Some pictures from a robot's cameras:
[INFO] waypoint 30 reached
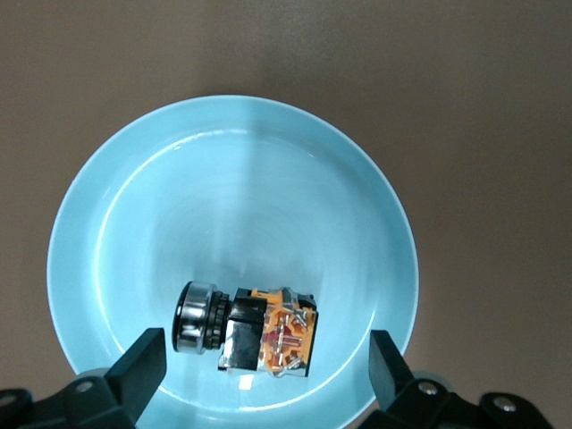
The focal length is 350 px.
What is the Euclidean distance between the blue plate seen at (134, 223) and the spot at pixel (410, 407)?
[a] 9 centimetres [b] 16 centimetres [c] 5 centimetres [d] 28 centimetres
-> b
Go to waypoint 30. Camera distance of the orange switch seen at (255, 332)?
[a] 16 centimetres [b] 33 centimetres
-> a
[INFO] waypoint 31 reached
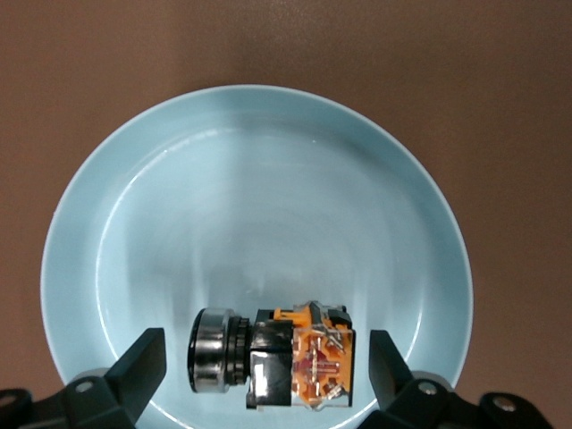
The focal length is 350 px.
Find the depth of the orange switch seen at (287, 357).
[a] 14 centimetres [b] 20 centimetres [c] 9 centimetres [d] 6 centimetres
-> a
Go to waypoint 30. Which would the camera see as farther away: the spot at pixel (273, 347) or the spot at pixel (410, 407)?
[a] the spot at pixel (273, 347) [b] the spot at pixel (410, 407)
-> a
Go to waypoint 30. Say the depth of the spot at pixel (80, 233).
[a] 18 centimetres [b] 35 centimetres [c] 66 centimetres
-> a
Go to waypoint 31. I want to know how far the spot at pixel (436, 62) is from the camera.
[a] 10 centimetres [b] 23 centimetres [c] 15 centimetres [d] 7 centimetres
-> c
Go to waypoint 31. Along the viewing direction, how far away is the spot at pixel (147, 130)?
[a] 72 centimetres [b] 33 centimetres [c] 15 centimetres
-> c
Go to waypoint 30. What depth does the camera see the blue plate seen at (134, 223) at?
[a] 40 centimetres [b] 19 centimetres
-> b
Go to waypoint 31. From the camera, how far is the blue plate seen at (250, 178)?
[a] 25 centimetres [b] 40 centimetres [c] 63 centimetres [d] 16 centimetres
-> d
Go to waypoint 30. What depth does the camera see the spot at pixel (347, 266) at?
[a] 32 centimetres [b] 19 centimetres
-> b
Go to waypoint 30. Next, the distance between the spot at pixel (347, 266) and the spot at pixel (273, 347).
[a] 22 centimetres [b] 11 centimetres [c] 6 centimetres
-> c
